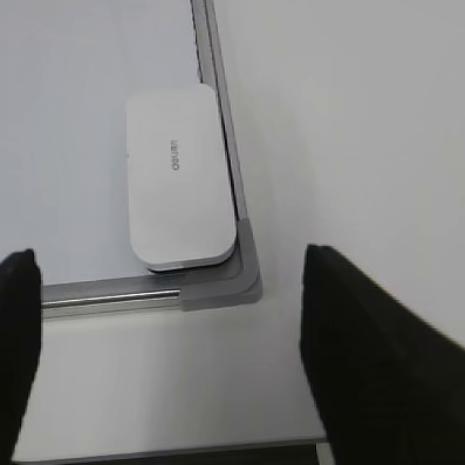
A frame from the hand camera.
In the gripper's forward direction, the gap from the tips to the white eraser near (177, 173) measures 8.7in.
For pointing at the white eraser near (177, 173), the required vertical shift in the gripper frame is down.
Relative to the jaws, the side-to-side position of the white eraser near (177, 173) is 0.4in right.
